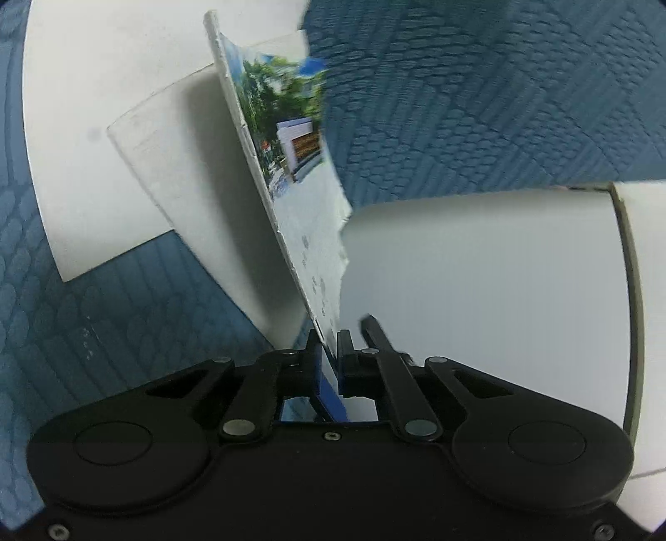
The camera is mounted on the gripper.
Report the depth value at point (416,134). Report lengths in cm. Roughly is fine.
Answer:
about 24 centimeters
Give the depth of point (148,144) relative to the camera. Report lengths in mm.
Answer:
about 113 millimeters
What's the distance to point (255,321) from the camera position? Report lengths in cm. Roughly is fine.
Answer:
about 19 centimeters
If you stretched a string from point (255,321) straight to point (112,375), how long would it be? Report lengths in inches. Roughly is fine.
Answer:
about 4 inches
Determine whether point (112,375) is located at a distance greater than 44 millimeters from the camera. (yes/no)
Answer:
yes
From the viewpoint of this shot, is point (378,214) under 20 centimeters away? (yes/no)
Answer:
no
